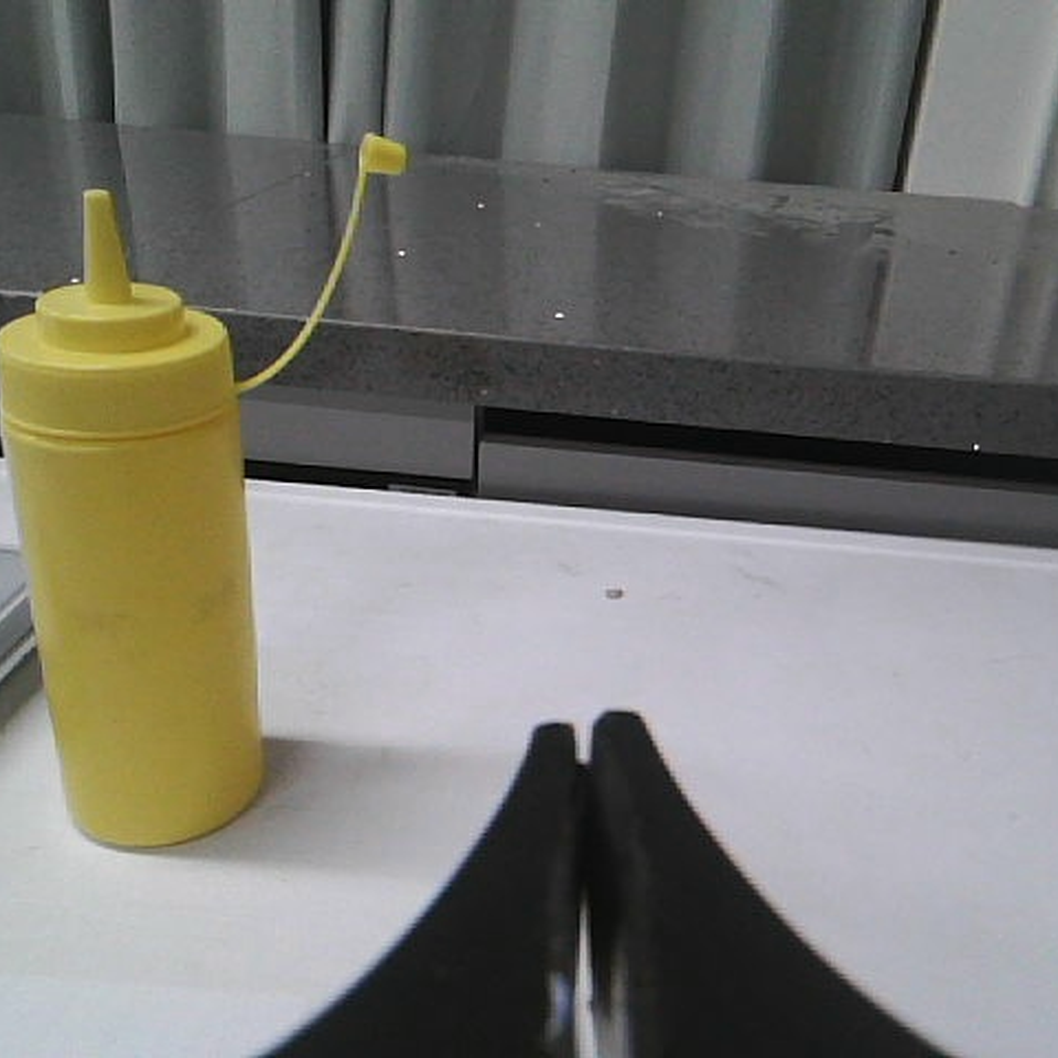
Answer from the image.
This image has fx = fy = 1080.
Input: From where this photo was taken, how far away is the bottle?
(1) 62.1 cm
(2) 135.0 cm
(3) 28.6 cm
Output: (3) 28.6 cm
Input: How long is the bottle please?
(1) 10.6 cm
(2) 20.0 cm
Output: (2) 20.0 cm
